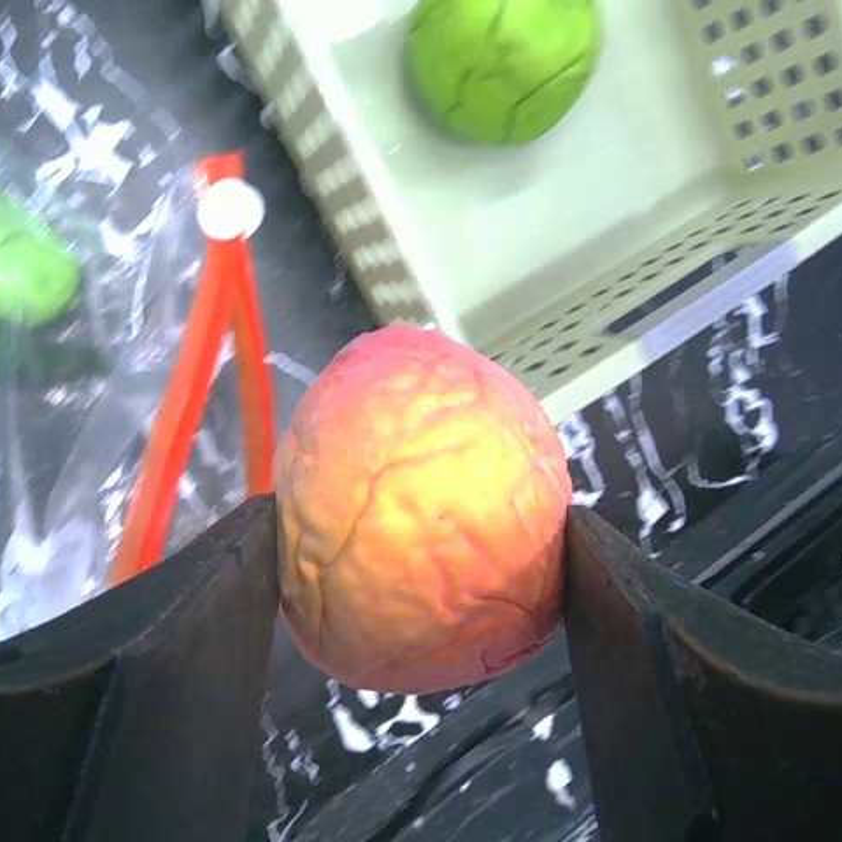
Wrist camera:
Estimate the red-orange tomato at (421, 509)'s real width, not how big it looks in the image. 50 millimeters
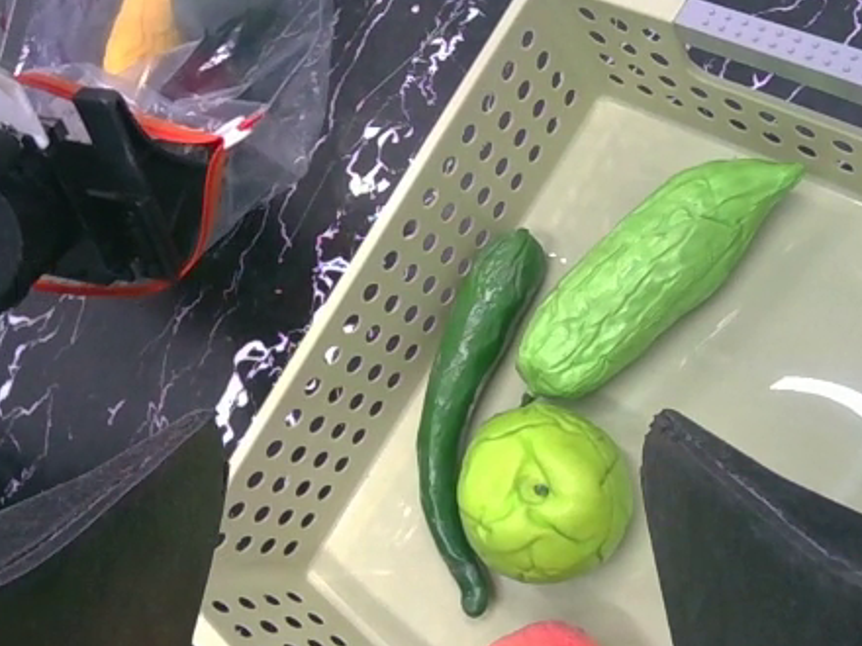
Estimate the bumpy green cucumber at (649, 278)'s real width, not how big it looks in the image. 44 millimeters
